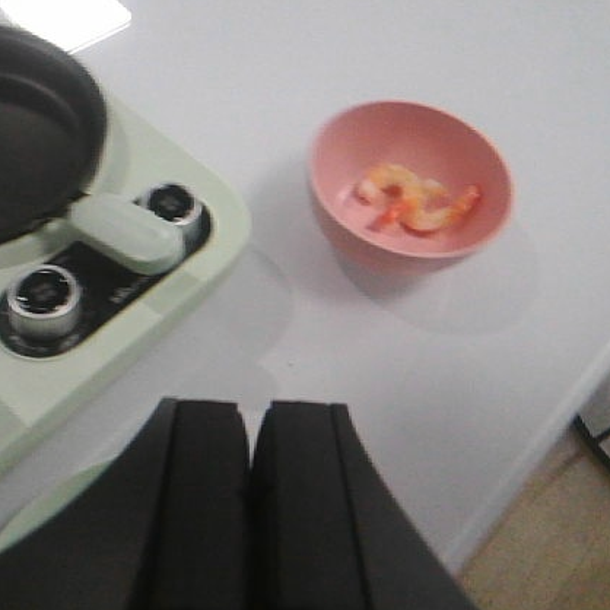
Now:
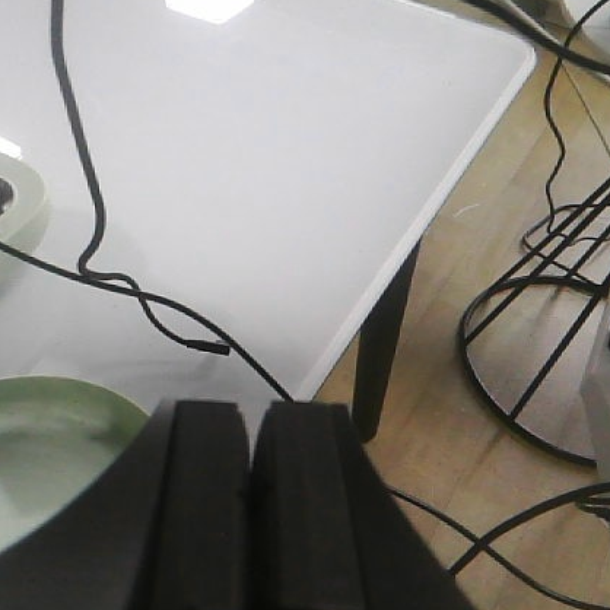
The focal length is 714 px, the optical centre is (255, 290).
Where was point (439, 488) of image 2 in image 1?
hidden
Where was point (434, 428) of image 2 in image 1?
hidden
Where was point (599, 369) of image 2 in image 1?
out of view
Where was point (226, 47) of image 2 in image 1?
[445, 44]
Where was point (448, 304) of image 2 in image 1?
hidden
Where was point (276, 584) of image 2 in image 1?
on the gripper
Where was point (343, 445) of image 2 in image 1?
on the gripper
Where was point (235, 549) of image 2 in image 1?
on the gripper
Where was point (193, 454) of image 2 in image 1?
on the gripper
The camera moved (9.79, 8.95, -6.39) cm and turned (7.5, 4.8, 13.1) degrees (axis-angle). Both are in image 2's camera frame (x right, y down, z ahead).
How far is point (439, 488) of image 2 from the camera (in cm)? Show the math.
In image 1: hidden, so can't triangulate
Estimated depth ≈ 131.3 cm
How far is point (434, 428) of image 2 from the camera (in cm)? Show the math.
In image 1: hidden, so can't triangulate
Estimated depth ≈ 140.0 cm
